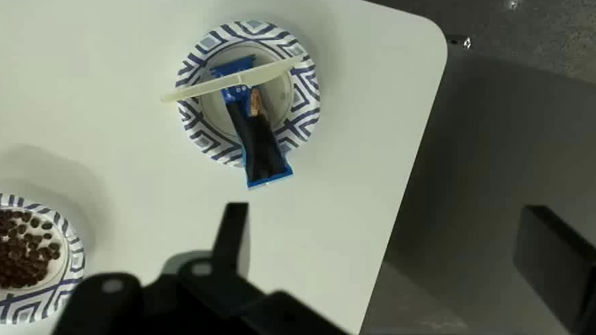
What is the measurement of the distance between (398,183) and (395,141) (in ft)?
0.17

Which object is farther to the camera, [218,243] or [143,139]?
[143,139]

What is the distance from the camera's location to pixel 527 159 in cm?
71.4

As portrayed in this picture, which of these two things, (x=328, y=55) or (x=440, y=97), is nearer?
(x=328, y=55)

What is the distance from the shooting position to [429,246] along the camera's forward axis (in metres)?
0.80

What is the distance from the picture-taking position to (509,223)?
2.299 ft

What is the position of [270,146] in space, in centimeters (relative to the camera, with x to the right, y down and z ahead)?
(-2.8, -2.1, 50.7)

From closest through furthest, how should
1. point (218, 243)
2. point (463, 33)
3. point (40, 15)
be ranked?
1. point (218, 243)
2. point (40, 15)
3. point (463, 33)

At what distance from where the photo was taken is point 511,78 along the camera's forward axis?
0.78 m

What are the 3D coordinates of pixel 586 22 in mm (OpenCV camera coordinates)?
(790, -397, 1384)

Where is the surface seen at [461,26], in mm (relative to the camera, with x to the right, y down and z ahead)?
(437, -376, 1341)

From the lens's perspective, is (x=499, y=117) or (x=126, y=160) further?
(x=499, y=117)

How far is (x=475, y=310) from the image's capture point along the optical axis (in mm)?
717

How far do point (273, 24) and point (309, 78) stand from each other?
6.4 centimetres

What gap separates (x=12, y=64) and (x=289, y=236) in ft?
1.15

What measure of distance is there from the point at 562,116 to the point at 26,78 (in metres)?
0.67

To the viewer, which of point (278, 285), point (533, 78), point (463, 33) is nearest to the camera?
point (278, 285)

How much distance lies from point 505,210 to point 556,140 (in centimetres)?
11.9

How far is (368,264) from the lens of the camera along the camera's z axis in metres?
0.63

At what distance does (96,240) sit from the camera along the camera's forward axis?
562mm

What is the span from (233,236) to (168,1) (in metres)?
0.42

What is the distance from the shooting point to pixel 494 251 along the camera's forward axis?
2.329 ft

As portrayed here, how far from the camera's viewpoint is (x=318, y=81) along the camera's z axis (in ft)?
1.79
